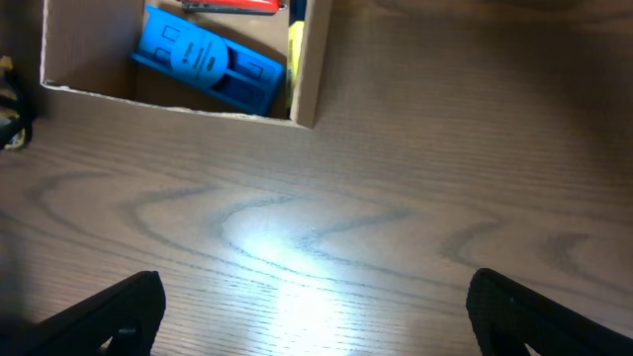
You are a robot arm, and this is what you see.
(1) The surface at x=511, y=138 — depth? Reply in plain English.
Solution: Roughly 0.293 m.
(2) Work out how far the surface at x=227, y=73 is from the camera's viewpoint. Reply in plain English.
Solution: It's about 0.289 m away.
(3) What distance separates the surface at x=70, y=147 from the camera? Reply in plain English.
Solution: I'd say 0.340 m.
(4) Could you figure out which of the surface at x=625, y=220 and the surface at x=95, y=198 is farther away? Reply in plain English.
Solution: The surface at x=95, y=198, I'd say.
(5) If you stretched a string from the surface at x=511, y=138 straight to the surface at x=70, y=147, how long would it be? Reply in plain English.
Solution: Straight line: 0.445 m.
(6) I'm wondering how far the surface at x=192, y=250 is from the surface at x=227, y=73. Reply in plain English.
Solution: They're about 0.185 m apart.
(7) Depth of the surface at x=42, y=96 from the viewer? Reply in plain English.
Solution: Looks like 0.338 m.
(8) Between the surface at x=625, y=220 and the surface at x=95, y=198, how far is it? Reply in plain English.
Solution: Estimated: 0.522 m.
